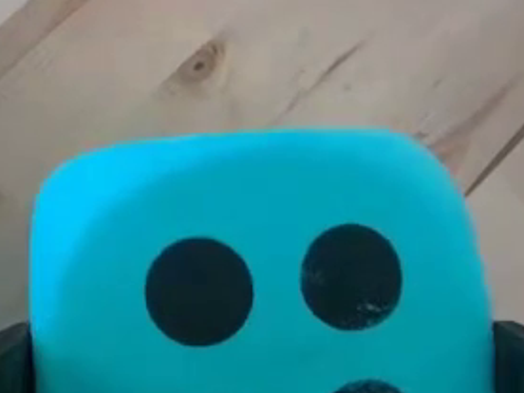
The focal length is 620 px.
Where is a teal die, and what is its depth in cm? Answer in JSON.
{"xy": [264, 346], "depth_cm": 10.0}
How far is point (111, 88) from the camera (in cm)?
17.8
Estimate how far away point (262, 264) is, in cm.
10.1
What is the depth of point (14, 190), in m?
0.174
